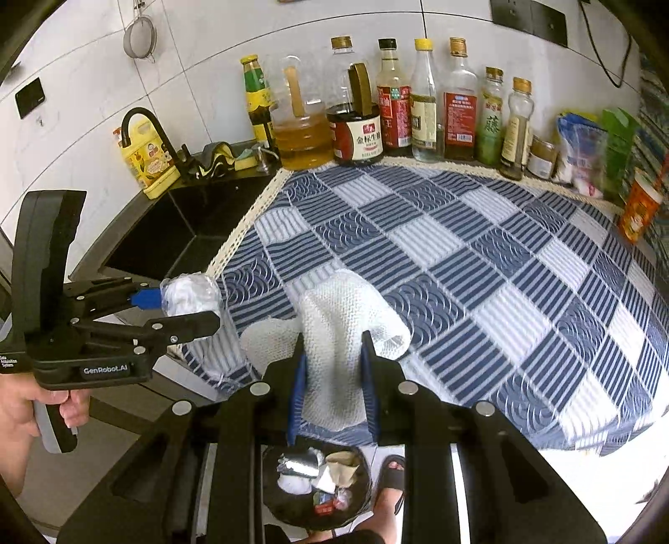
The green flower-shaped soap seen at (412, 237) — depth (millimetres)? I can't tell, because I don't see any green flower-shaped soap.
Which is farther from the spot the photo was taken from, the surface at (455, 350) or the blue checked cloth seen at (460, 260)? Between the surface at (455, 350) and the blue checked cloth seen at (460, 260), the one lying at greater depth is the blue checked cloth seen at (460, 260).
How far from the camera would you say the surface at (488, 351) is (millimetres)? The image puts the surface at (488, 351) at a depth of 208mm.
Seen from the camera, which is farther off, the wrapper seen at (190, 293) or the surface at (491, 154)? Given the wrapper seen at (190, 293) and the surface at (491, 154), the farther one from the lens is the surface at (491, 154).
